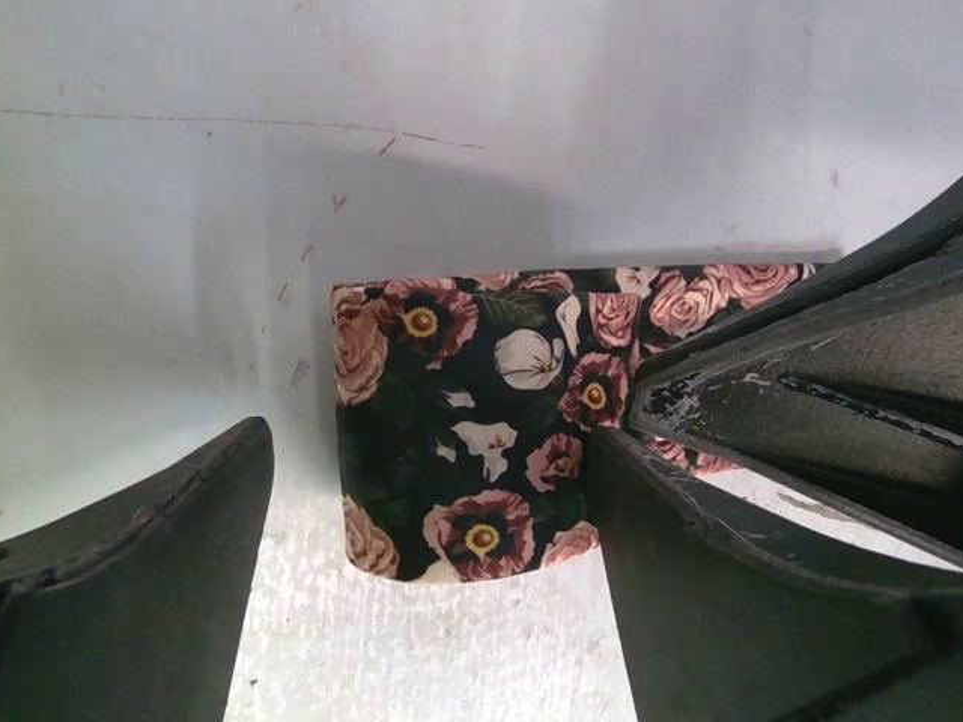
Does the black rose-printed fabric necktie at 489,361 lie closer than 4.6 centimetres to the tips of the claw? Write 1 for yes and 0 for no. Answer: 1
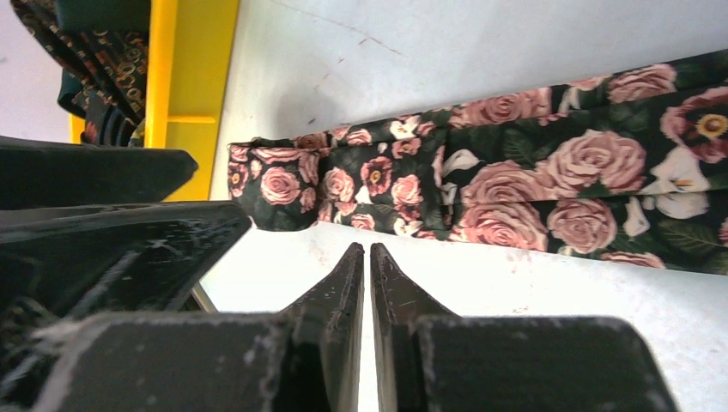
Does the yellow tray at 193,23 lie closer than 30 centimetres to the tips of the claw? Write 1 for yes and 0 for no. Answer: 1
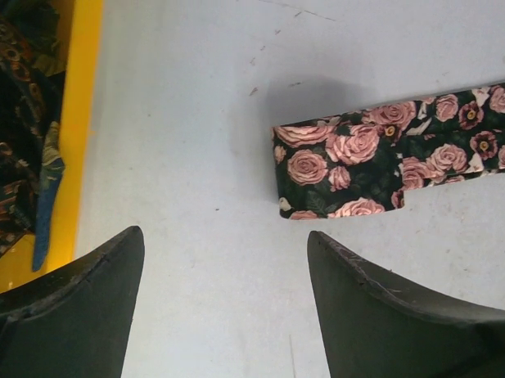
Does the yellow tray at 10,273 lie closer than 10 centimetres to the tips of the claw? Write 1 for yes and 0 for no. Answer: 0
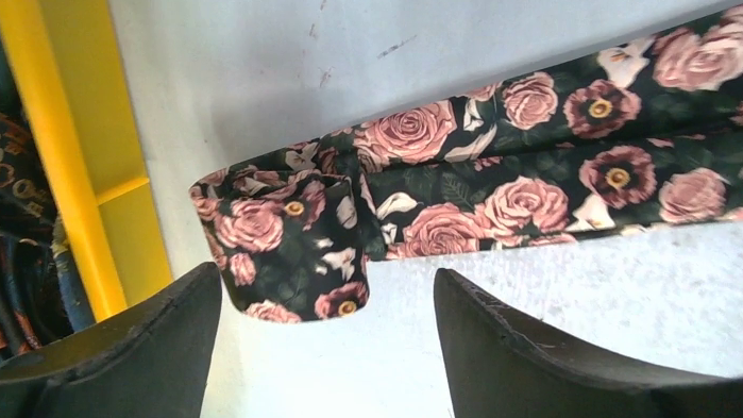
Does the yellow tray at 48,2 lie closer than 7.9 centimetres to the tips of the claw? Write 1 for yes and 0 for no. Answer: 0
